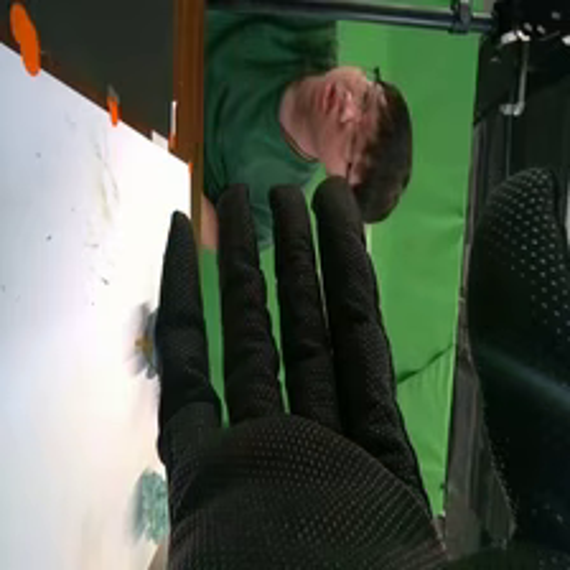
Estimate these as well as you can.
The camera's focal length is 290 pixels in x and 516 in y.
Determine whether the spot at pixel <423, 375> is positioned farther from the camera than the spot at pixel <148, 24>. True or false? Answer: true
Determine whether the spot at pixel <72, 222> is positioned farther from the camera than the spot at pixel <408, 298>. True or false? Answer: false
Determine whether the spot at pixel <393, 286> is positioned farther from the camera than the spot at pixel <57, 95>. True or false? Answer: true
